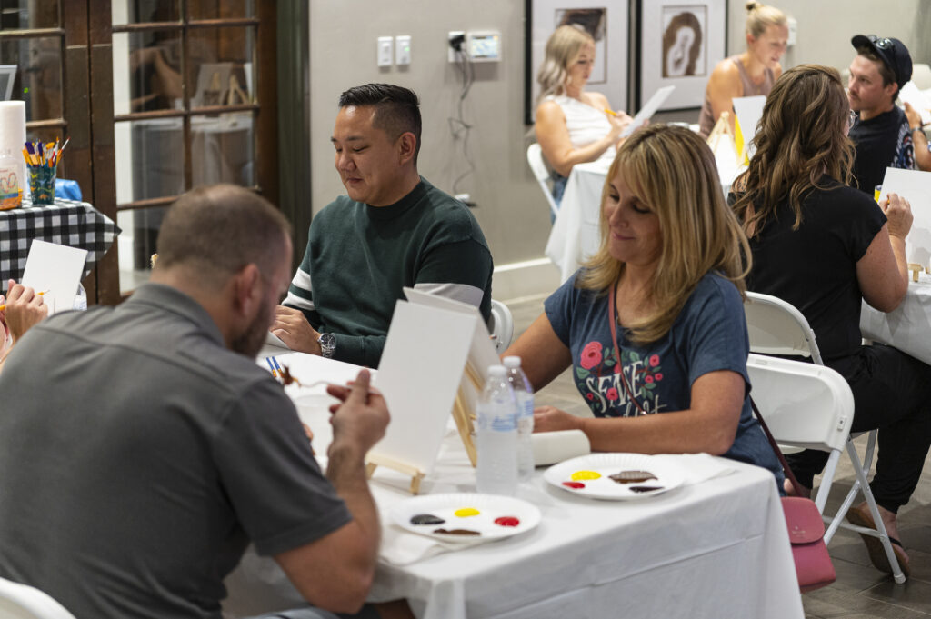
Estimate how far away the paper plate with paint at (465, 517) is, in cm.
173.0
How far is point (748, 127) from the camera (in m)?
5.145
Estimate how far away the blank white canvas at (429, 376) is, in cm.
184.6
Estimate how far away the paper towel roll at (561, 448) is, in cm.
196.6
